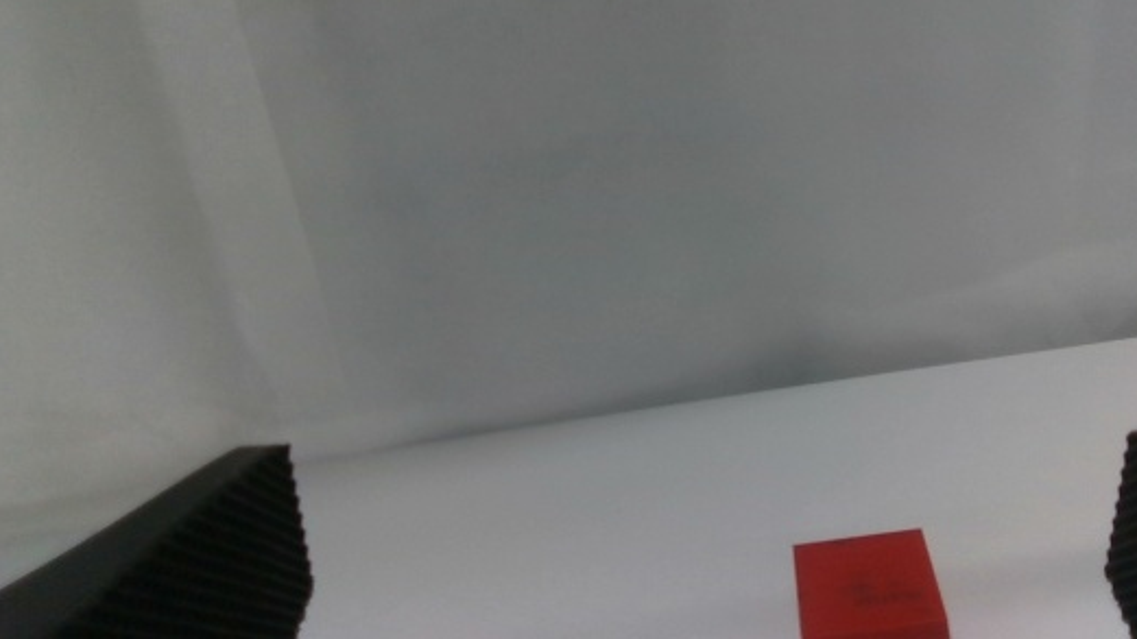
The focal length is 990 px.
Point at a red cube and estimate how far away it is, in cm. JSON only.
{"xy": [867, 585], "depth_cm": 35.7}
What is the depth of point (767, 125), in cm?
58.5
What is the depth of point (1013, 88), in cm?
58.5
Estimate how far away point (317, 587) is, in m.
0.523
